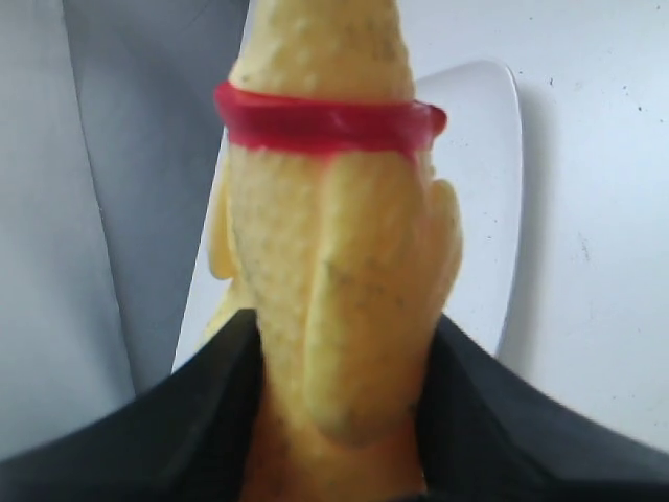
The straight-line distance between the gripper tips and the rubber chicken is 1.8 inches.
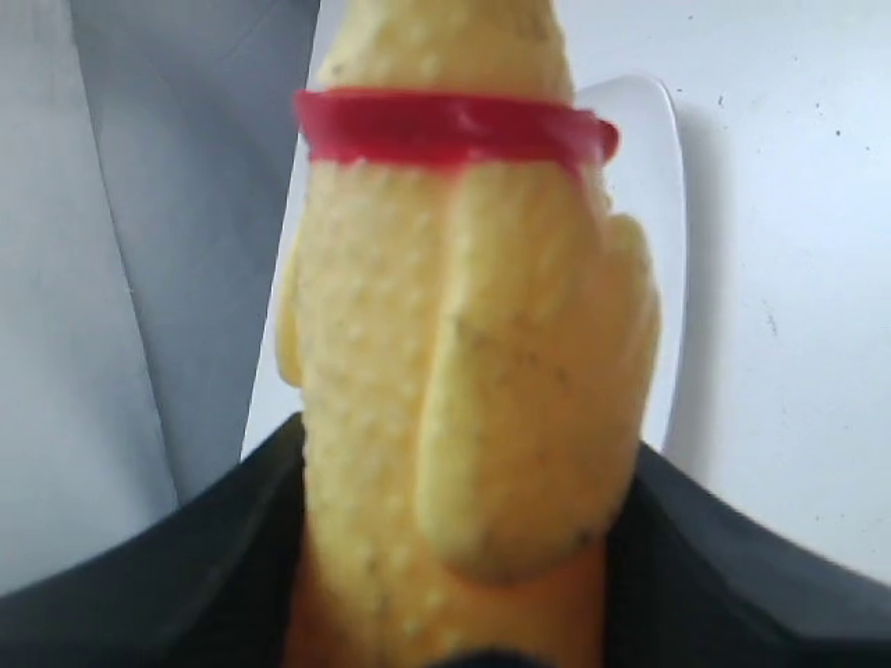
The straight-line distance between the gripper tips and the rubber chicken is 1.7 inches.
